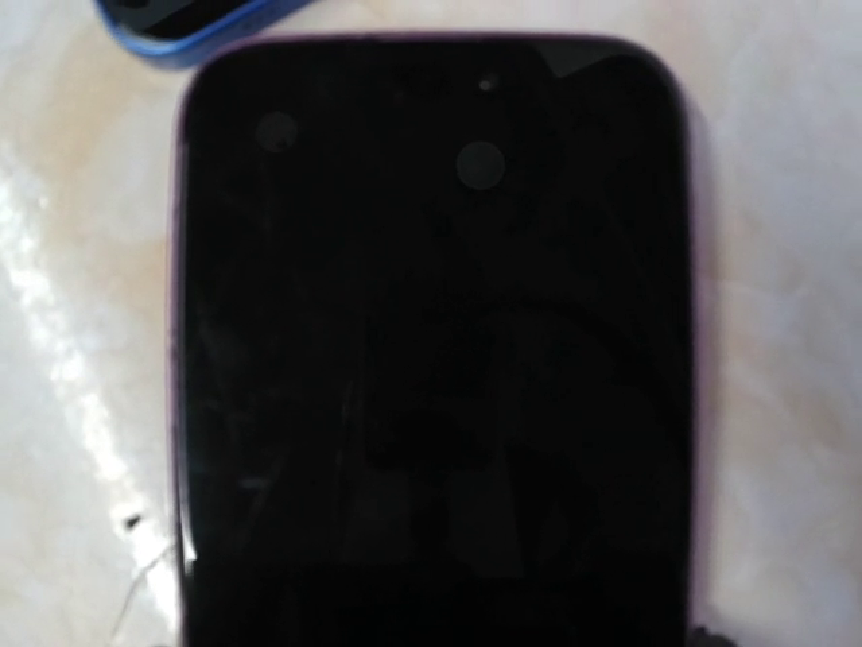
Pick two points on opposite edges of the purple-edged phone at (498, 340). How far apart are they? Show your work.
True size ≈ 7.2 cm
Edge pixels: (171, 340), (701, 340)
Size in the image = 701 - 171 = 530 px
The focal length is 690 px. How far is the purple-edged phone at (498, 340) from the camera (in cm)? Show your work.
Depth = focal length × true size / size in the image = 690 × 7.2 / 530 = 9.4 cm
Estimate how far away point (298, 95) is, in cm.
8.9
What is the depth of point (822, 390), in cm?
9.6
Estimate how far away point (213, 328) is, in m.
0.09
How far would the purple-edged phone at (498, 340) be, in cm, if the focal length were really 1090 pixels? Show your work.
Depth = focal length × true size / size in the image = 1090 × 7.2 / 530 = 14.8 cm
